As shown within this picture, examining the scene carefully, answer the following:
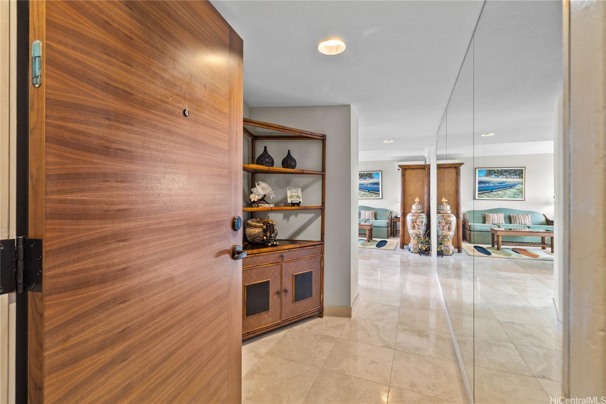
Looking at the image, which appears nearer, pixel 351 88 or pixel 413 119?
pixel 351 88

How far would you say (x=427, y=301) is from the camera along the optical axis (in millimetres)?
3170

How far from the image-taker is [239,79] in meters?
1.31

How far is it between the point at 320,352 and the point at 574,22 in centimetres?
224

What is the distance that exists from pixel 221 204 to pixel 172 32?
636 mm

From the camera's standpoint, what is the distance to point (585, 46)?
40 cm

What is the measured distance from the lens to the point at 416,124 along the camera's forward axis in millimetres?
3619

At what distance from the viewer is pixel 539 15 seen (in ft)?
2.46

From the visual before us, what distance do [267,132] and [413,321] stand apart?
7.92 ft

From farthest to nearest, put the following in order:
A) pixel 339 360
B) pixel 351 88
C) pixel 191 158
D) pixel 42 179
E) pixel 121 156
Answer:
1. pixel 351 88
2. pixel 339 360
3. pixel 191 158
4. pixel 121 156
5. pixel 42 179

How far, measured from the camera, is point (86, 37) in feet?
2.01

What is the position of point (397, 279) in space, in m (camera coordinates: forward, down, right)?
(4.07, 1.19, 1.45)

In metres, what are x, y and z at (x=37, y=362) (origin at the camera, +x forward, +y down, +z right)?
(0.54, 0.33, -0.54)

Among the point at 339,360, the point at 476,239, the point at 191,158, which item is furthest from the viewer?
the point at 339,360

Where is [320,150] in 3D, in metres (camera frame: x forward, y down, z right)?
(2.88, -0.56, 0.19)

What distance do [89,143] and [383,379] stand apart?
80.4 inches

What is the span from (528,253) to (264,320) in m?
2.03

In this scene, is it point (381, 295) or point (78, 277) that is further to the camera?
point (381, 295)

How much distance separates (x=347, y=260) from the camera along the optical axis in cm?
280

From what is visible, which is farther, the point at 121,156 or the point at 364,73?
the point at 364,73

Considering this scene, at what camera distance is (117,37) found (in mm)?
690

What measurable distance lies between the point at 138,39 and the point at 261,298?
6.64ft

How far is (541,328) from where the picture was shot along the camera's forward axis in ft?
2.50
